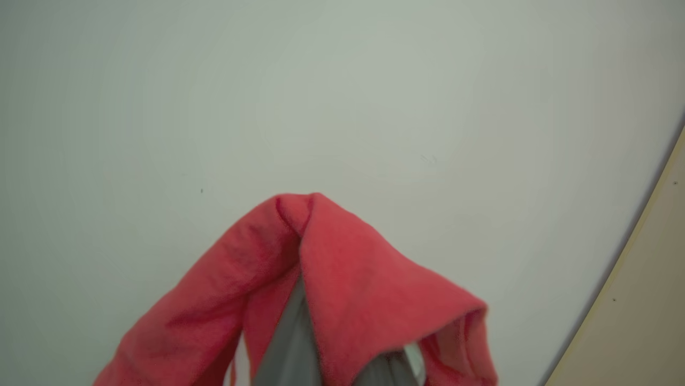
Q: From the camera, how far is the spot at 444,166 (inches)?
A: ~22.1 inches
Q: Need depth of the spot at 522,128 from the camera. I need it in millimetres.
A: ~584 millimetres
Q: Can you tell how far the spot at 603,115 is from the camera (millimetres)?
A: ~628 millimetres
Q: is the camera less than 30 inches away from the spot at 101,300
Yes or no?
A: yes
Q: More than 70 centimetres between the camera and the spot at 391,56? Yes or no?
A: no
